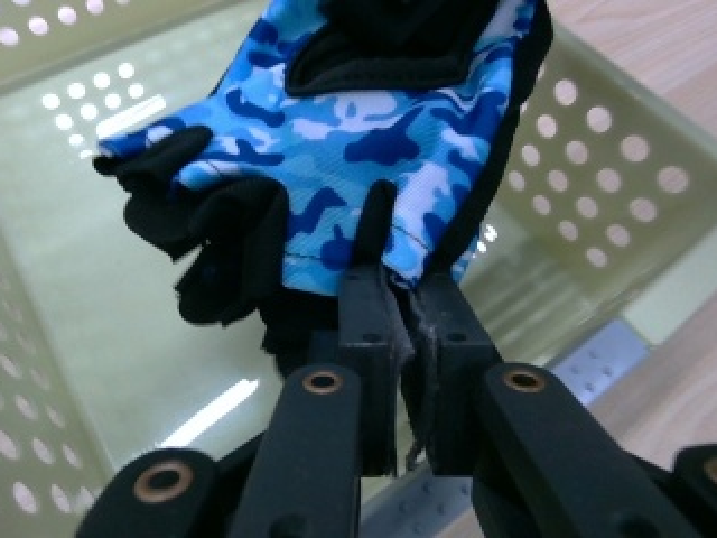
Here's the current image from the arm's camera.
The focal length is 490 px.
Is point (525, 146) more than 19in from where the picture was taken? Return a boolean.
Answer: false
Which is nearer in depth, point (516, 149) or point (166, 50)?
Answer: point (516, 149)
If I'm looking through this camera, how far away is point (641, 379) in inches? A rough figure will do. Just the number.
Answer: 7
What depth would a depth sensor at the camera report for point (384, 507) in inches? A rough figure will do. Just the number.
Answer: 4
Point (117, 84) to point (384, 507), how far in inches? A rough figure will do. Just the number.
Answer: 10
